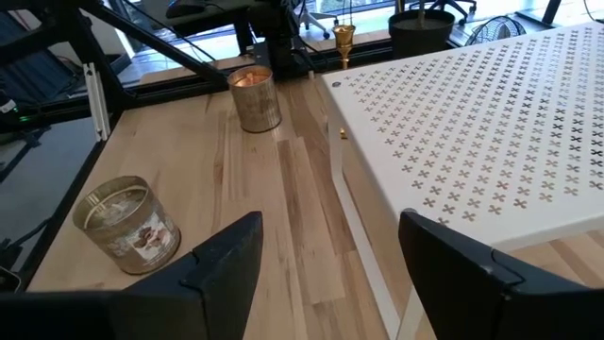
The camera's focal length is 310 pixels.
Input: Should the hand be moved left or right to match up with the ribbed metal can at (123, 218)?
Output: Looks like left.
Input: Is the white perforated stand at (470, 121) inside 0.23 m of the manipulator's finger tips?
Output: Yes.
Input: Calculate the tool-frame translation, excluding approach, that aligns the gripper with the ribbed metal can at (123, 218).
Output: Go 19.5 cm left and 9.6 cm down.
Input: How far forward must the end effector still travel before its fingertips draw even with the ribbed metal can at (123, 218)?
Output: Around 16.9 cm to go.
